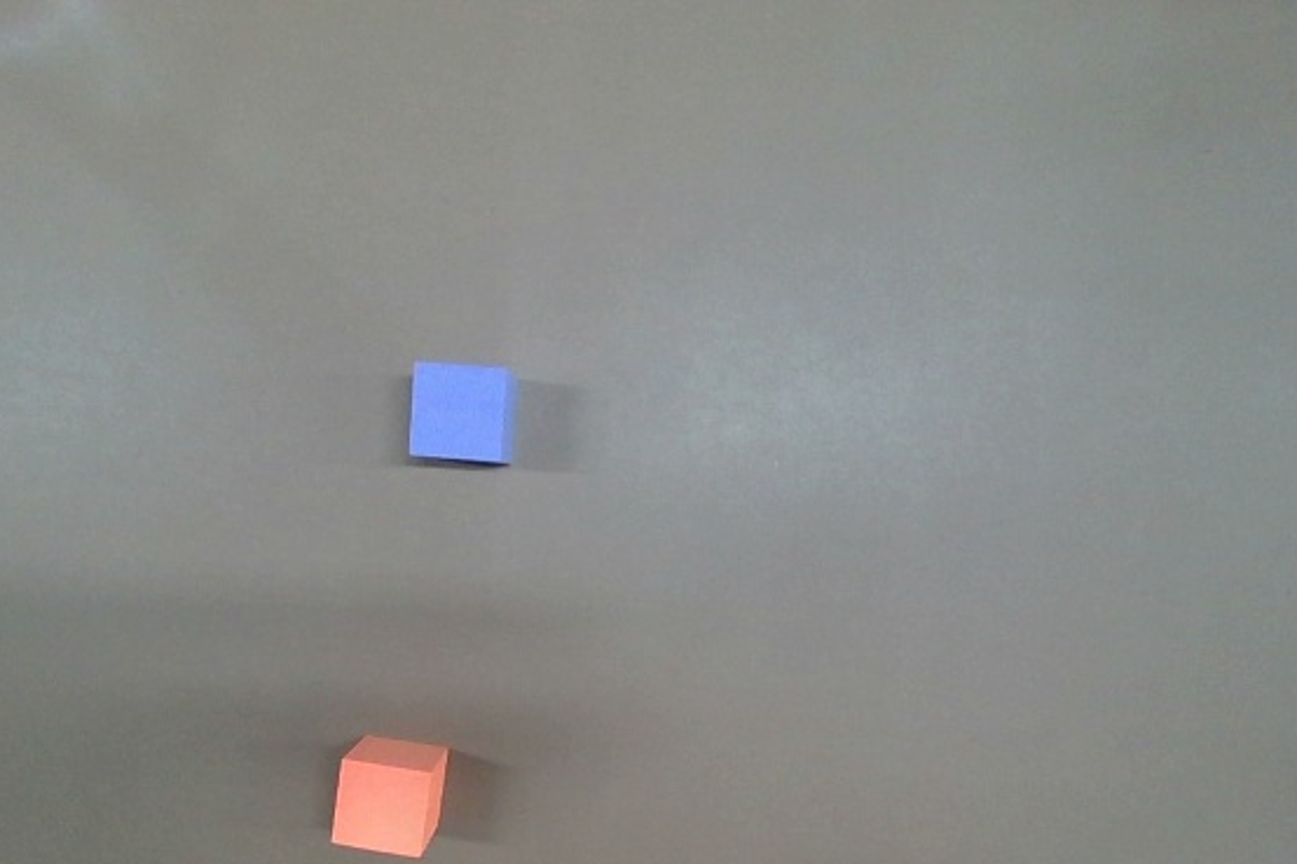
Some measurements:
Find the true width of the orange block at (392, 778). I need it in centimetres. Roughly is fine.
About 7cm.
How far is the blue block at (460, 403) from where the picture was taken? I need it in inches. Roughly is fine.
About 23in.
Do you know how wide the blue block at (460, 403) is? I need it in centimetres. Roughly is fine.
About 6cm.
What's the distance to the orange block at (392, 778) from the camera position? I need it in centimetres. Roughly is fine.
About 61cm.
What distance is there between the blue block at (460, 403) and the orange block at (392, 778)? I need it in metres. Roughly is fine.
About 0.25m.
